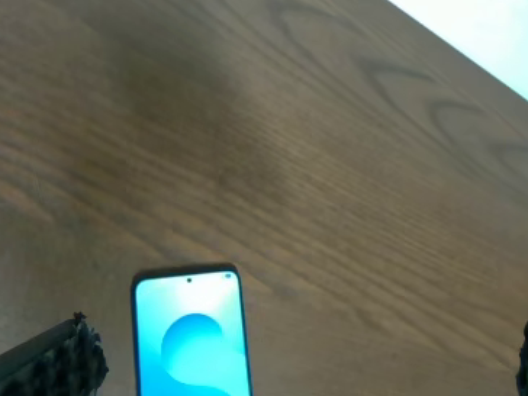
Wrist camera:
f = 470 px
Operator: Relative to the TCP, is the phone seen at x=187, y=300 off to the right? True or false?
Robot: false
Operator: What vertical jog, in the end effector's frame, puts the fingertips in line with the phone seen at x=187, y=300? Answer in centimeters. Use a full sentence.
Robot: For the arm to point straight at the phone seen at x=187, y=300, its up/down shift in the end effector's frame is 13.9 centimeters down.
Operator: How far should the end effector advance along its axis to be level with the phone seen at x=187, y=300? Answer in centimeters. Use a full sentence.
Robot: Along where the gripper points, the separation between its tips and the phone seen at x=187, y=300 is 18.2 centimeters.
